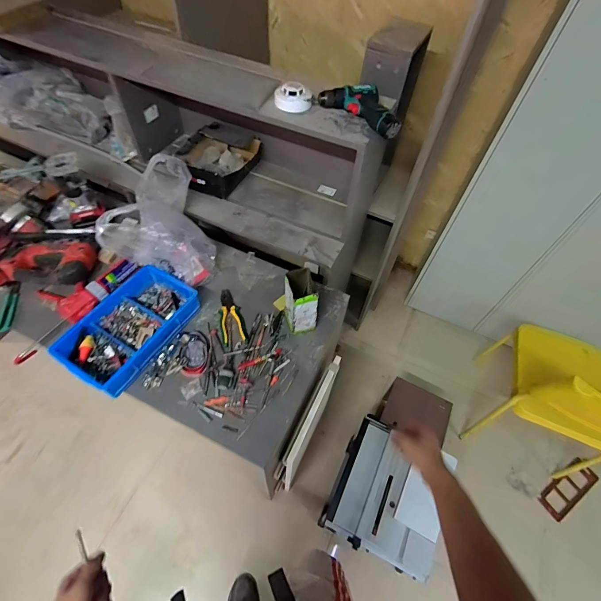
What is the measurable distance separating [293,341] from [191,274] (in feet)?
1.216

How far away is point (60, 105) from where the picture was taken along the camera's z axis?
1.289 meters

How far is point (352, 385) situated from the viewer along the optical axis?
175.6 cm

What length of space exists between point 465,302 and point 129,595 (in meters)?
1.938

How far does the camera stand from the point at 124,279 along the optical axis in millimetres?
1041

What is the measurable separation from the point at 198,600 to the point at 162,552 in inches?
8.20

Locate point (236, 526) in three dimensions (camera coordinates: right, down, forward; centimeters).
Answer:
(-25.5, 89.5, 135.8)

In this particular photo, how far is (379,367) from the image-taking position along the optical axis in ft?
5.754

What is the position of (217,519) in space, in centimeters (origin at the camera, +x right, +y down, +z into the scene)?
(-33.0, 87.0, 136.3)

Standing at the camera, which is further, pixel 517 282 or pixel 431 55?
pixel 517 282

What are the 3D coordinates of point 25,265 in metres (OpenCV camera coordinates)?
(-0.807, -0.102, 1.006)

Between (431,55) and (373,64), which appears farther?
(431,55)

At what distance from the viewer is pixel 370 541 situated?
1125mm

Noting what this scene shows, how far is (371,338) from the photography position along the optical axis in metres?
1.826

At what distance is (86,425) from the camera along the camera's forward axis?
150.0 cm

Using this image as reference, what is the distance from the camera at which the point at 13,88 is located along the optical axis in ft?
4.169

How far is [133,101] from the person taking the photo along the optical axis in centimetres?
110.9

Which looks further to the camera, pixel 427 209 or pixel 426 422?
pixel 427 209

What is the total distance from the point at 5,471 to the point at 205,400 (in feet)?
3.796

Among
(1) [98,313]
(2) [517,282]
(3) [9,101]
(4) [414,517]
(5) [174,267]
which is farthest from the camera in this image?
(2) [517,282]

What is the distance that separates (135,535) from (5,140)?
5.357ft

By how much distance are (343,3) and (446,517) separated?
1.656 metres

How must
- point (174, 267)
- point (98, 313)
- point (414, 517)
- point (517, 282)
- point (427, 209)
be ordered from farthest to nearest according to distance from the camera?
point (427, 209) → point (517, 282) → point (414, 517) → point (174, 267) → point (98, 313)
